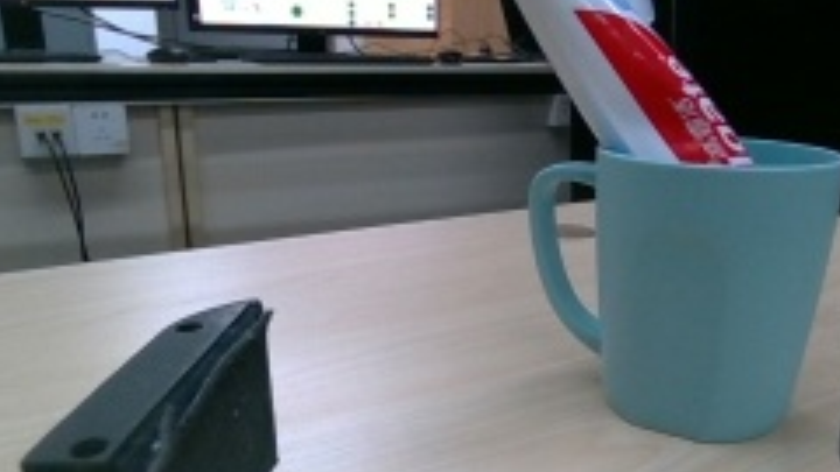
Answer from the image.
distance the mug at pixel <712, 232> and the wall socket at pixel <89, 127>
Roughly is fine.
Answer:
approx. 52 in
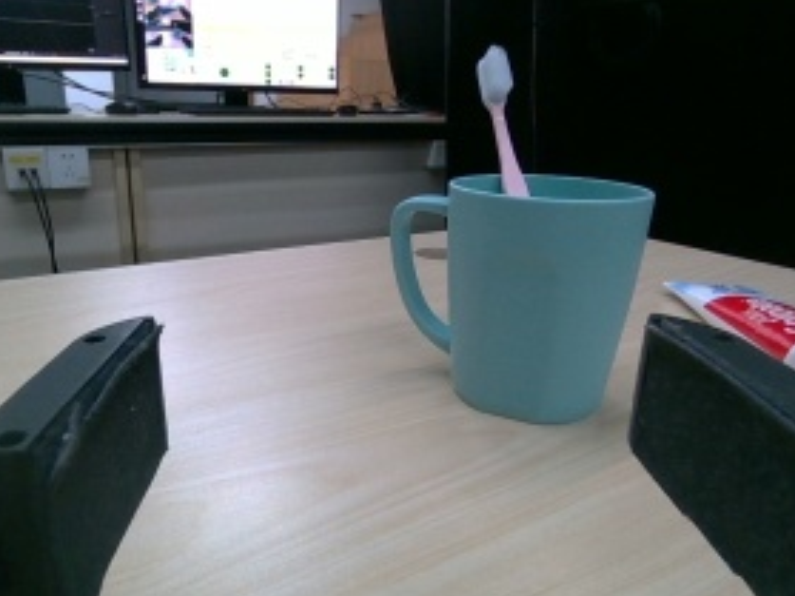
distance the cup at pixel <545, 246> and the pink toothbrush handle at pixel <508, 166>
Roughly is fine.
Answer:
approx. 3 in
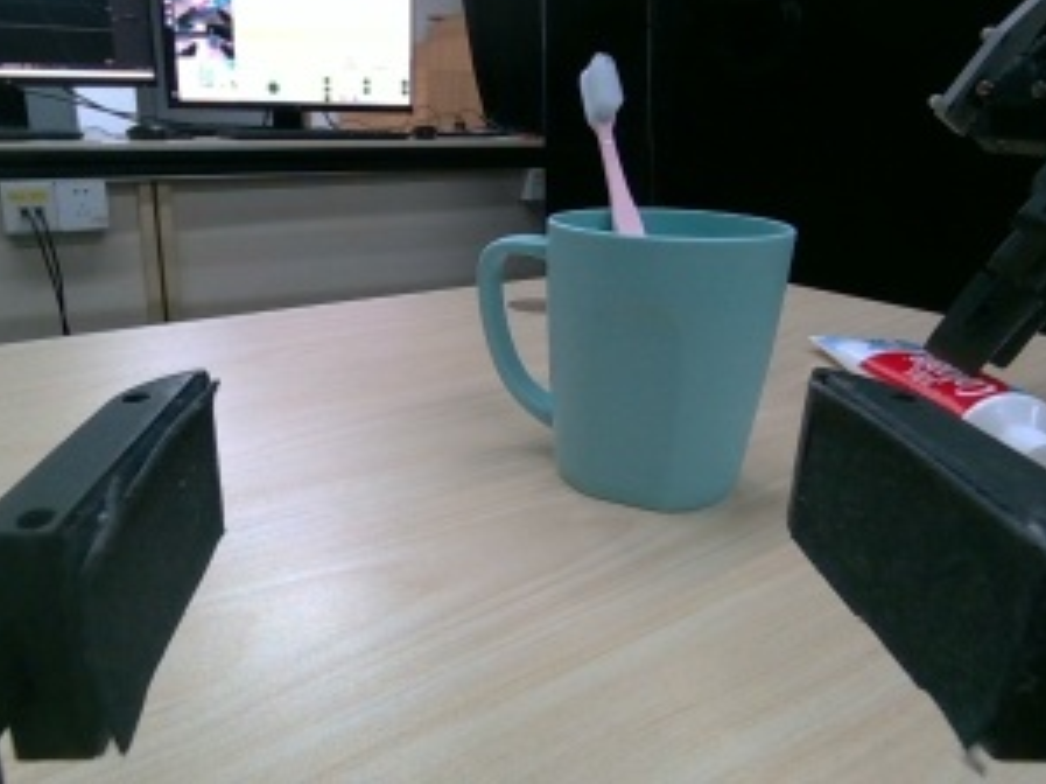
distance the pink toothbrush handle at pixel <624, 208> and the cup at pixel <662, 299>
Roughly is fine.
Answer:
approx. 3 in
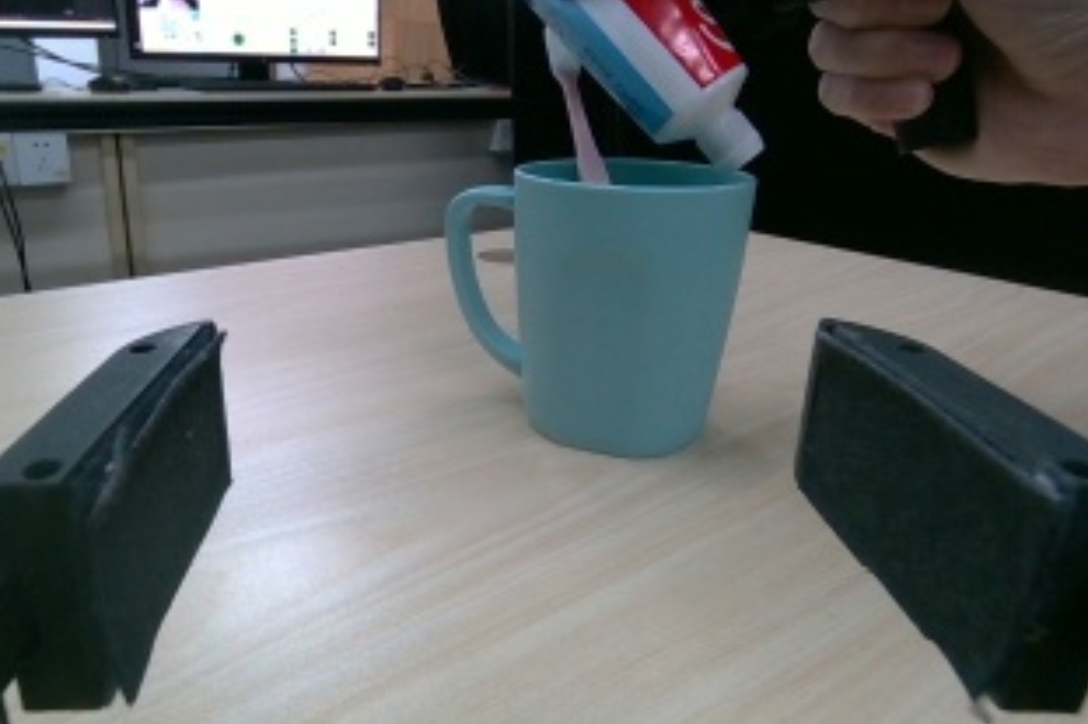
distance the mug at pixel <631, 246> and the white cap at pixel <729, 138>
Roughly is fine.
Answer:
approx. 2 in
